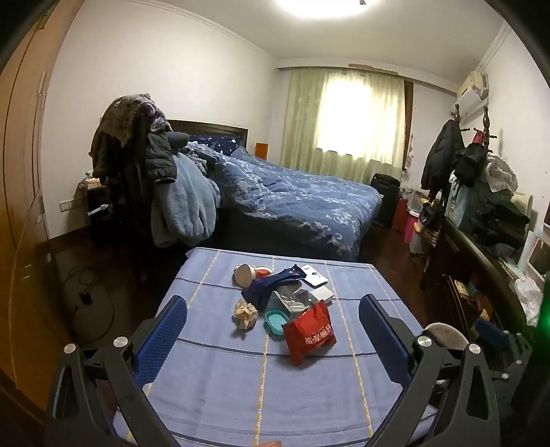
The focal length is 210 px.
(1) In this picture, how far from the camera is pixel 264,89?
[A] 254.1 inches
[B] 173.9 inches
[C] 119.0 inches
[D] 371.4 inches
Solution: C
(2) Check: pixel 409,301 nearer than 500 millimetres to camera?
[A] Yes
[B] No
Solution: B
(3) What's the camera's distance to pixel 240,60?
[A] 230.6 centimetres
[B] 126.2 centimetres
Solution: A
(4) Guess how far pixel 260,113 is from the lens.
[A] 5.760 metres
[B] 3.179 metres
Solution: B
